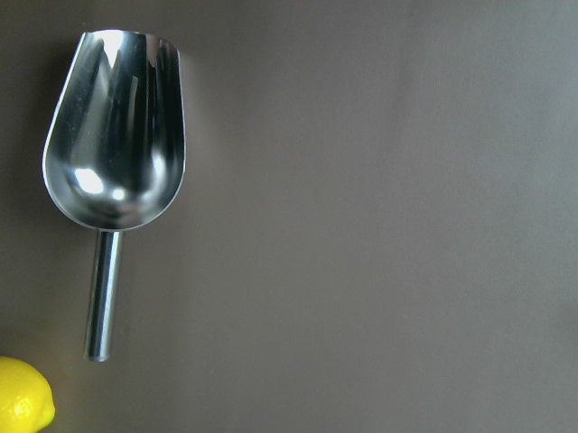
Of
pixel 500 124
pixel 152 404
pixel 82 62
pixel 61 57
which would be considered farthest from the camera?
pixel 152 404

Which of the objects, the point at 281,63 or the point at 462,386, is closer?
the point at 281,63

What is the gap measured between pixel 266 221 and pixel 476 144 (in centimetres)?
18.9

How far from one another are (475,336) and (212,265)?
24.8 cm

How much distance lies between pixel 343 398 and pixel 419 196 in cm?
19.8

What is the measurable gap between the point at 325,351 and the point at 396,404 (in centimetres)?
8.9

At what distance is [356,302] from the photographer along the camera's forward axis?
37.1 cm

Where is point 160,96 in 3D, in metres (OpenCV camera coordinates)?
(-0.098, -0.089, 0.314)

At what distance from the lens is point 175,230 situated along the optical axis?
34.9 centimetres

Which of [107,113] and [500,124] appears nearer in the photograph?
[107,113]

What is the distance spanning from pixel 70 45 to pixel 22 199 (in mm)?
129

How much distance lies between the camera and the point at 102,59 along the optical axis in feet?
0.99

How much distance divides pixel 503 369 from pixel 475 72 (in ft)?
0.89

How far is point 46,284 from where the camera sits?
350 mm

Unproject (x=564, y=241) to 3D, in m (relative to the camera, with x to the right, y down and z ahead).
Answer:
(0.246, 0.023, 0.373)

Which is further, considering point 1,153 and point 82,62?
point 1,153

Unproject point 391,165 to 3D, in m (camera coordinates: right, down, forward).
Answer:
(0.085, -0.042, 0.352)

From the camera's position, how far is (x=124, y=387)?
0.37m

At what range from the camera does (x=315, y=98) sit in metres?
0.34

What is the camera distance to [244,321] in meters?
0.37

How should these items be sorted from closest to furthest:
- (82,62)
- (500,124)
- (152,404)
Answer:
(82,62) → (500,124) → (152,404)

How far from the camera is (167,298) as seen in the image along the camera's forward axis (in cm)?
36.0

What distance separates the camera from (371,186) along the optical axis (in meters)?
0.35
